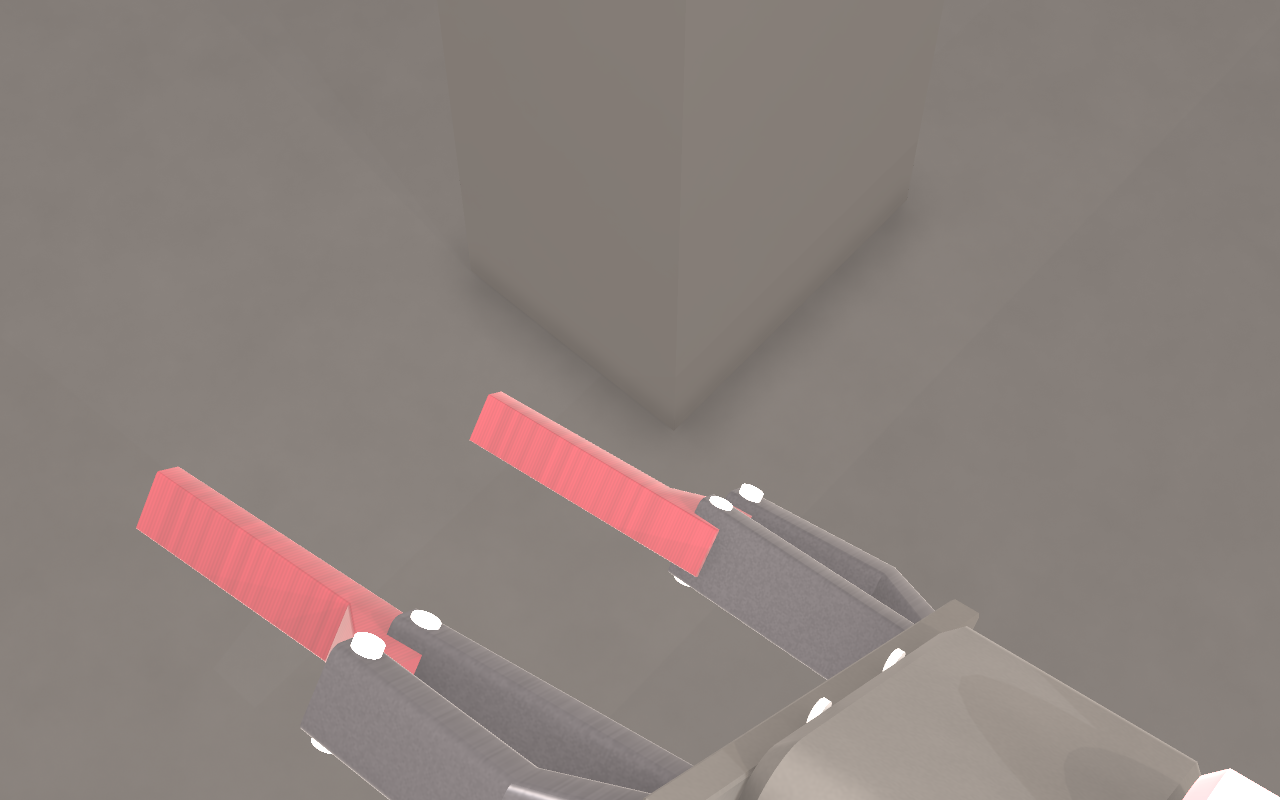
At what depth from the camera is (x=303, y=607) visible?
1.068 feet

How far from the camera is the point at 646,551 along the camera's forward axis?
5.083 feet

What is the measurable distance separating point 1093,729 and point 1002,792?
0.043 metres

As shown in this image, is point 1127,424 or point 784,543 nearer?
point 784,543

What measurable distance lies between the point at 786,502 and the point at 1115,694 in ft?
0.847

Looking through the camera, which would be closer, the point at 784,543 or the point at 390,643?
the point at 390,643

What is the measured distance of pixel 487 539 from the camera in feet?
5.098

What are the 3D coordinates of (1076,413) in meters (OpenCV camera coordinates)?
(0.312, 0.010, 1.601)

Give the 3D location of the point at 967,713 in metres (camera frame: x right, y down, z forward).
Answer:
(0.051, 0.048, 0.346)

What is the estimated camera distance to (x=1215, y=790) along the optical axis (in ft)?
1.055

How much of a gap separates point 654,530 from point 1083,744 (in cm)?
9.6

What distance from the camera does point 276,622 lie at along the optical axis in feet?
1.076

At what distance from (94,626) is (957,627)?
47.57 inches

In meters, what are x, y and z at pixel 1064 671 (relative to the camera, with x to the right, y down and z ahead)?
(0.285, 0.182, 1.507)

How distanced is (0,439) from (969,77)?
0.777 meters

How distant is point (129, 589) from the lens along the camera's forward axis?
1536mm

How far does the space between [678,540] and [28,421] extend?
126.5 cm

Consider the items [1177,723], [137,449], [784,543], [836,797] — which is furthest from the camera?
[137,449]

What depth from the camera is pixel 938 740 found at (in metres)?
0.332

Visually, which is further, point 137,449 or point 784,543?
point 137,449

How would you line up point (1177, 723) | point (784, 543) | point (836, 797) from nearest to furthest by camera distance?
point (836, 797) → point (784, 543) → point (1177, 723)

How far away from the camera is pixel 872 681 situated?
34.9 centimetres

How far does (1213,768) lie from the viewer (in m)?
1.474
